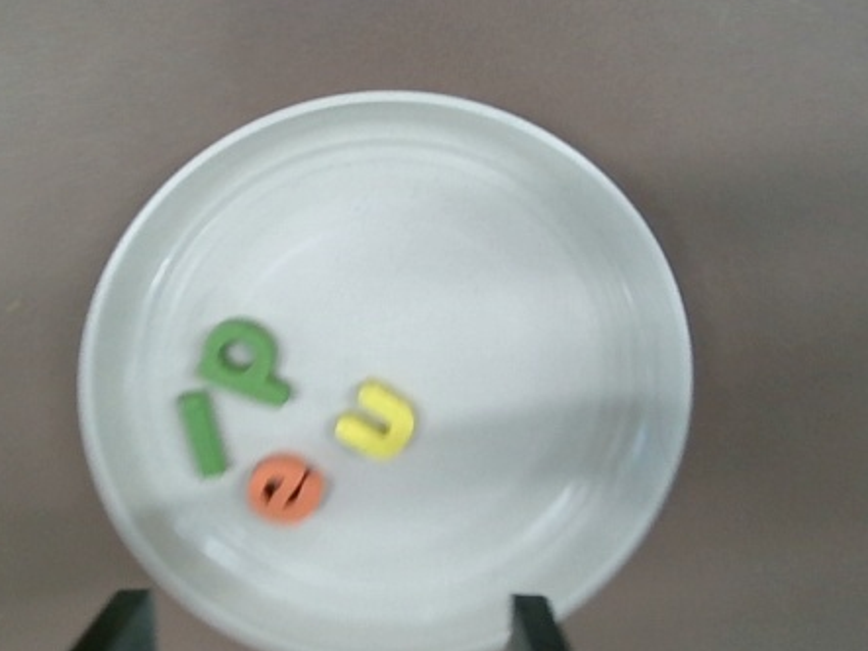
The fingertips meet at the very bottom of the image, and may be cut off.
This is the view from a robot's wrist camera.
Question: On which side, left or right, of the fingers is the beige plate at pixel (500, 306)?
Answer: The beige plate at pixel (500, 306)? right.

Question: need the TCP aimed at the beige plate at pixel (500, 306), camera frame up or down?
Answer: Up, as the camera sees it.

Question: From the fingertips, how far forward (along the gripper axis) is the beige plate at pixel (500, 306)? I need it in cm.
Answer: I'd say 10.4 cm.

